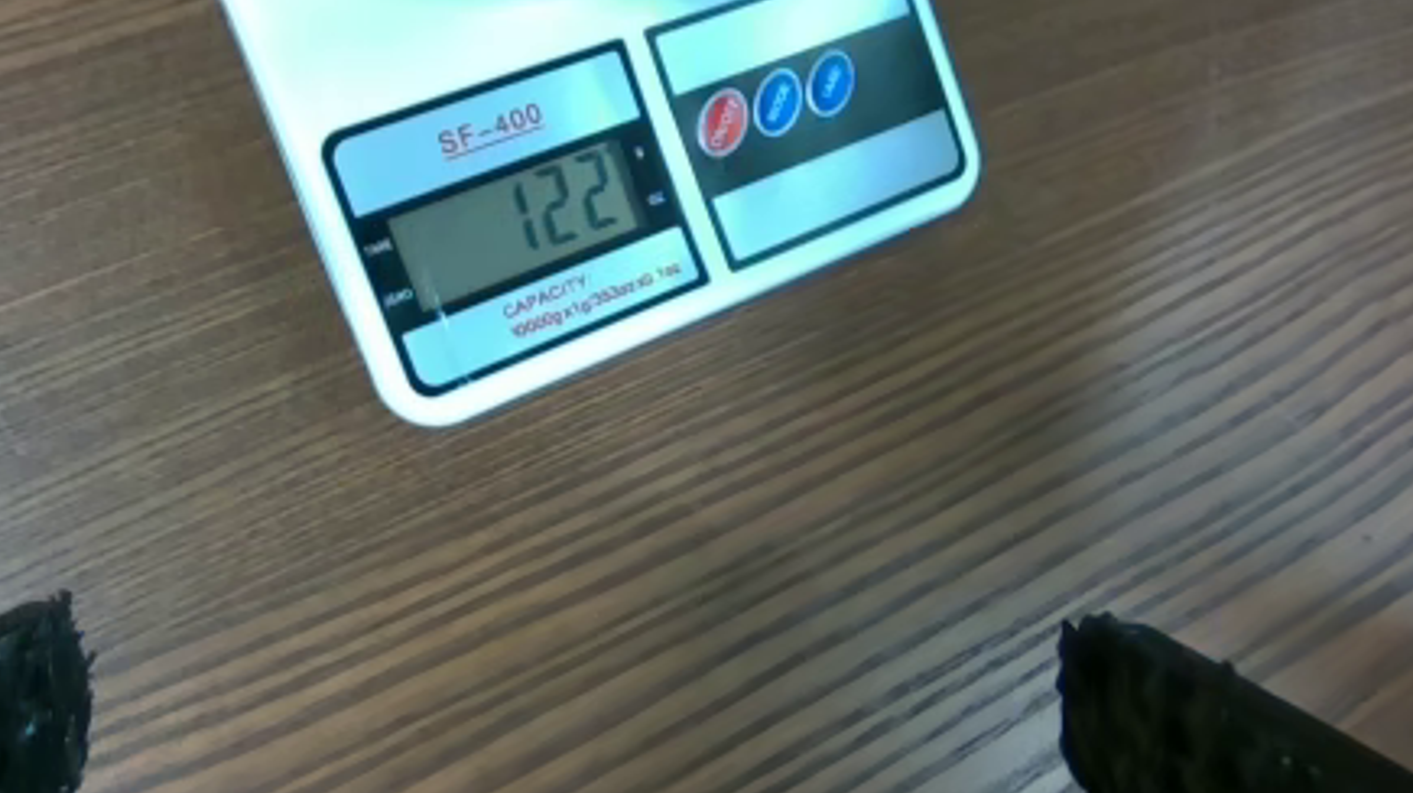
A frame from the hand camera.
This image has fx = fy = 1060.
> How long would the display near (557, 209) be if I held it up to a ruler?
50 millimeters
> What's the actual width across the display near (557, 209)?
20 millimeters
